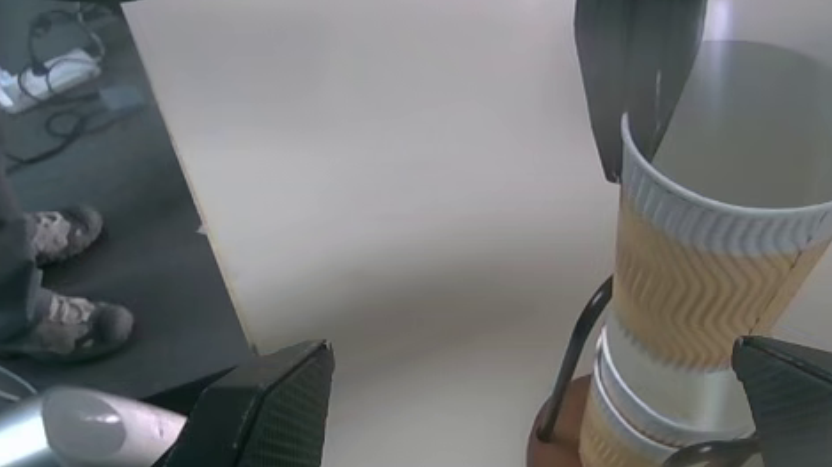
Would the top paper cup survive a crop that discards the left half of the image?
yes

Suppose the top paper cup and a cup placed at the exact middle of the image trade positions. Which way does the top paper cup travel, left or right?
left

